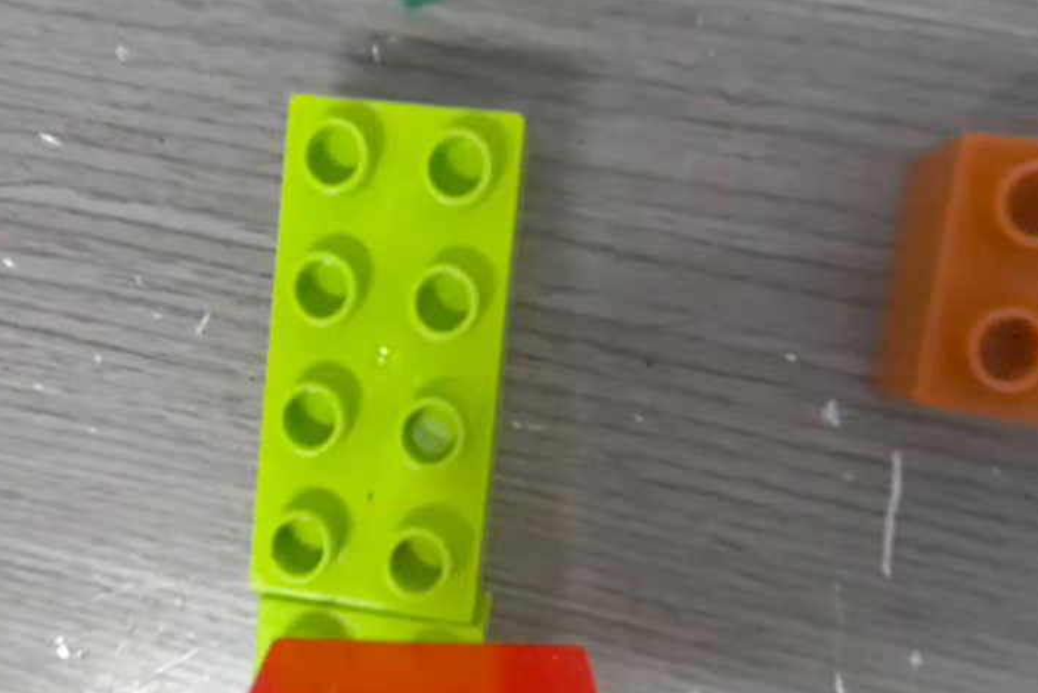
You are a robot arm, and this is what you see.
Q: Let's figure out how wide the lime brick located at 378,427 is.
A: 3.1cm
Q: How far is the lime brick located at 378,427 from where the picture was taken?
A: 13.3cm
